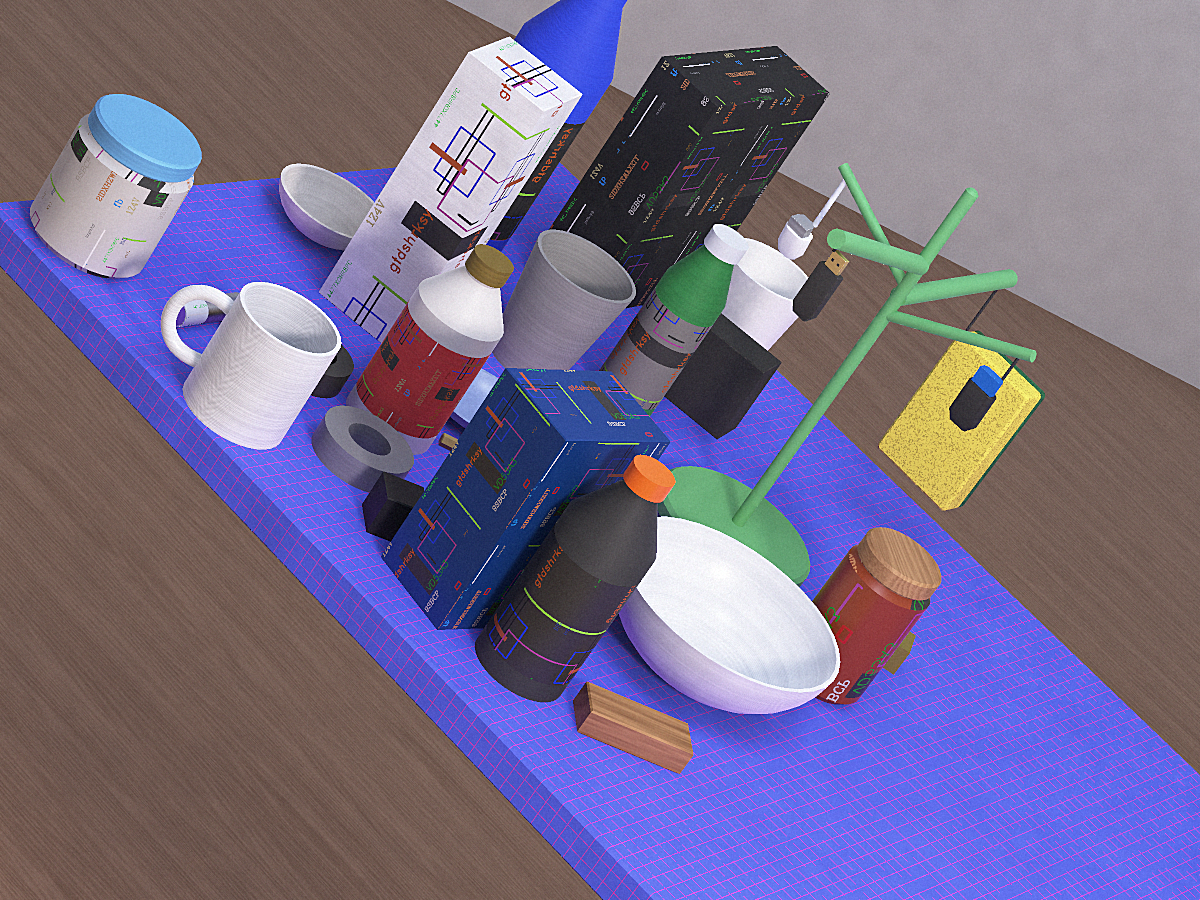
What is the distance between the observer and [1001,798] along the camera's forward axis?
2.69 meters

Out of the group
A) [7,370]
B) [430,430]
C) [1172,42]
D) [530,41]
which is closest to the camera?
[430,430]

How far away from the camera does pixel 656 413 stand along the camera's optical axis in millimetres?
2869

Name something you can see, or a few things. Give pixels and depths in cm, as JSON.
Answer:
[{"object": "bottle", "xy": [575, 584], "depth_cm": 241.0}, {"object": "plug", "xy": [795, 236], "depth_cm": 270.5}]

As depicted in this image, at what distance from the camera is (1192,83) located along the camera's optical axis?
18.970ft

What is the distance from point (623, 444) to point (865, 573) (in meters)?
0.26

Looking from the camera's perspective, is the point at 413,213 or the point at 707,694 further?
the point at 413,213

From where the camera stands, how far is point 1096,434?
5.70 metres

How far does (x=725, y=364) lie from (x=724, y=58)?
235mm

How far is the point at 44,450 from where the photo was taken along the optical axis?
13.530 feet

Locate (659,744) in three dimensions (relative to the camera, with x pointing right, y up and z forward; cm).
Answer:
(3.8, -18.7, 246.4)

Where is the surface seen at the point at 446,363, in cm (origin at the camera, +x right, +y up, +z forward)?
(-10.2, 5.8, 257.8)

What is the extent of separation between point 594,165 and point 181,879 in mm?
1059

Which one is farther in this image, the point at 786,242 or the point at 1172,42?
the point at 1172,42

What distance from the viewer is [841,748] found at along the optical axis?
8.599 ft

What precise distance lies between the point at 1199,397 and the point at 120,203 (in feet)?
12.16

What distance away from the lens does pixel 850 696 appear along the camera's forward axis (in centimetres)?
265.6

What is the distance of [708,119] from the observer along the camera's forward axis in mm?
2839
